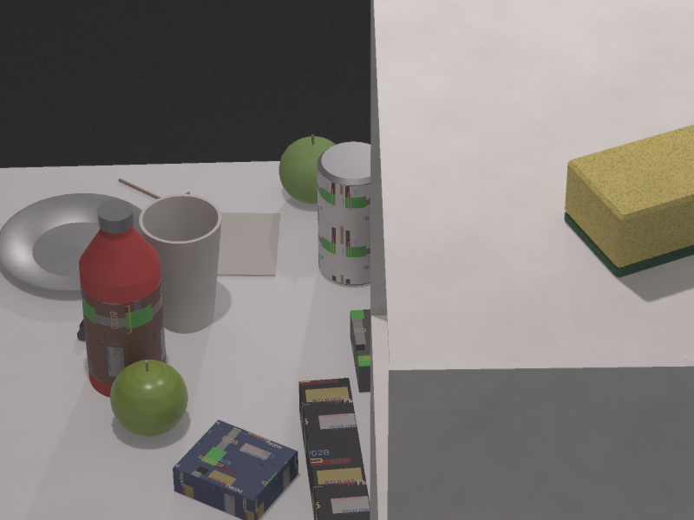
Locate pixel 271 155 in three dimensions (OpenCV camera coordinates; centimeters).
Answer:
(-12.6, -17.3, 396.7)

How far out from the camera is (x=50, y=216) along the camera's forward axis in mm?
2290

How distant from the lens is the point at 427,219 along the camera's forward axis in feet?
4.297

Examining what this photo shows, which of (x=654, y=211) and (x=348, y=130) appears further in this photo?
(x=348, y=130)

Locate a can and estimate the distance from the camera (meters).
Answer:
(344, 213), 2.165 meters

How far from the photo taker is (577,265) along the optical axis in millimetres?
1277

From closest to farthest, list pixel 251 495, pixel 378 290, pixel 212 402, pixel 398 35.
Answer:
1. pixel 398 35
2. pixel 378 290
3. pixel 251 495
4. pixel 212 402

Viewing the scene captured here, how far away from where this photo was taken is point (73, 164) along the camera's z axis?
3.950 metres

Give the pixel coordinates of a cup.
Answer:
(185, 257)

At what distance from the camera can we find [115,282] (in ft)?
6.616

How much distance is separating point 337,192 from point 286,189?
0.158 metres

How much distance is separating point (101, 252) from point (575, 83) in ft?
2.296

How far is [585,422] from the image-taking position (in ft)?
4.045

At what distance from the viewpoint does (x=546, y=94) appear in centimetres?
140.5

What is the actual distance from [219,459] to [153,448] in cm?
8.0

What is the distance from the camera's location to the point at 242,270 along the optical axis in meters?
2.234

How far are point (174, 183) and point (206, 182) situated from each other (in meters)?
0.031

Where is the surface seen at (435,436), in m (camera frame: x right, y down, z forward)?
(0.045, 0.091, 1.237)

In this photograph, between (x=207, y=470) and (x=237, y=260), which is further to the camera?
(x=237, y=260)
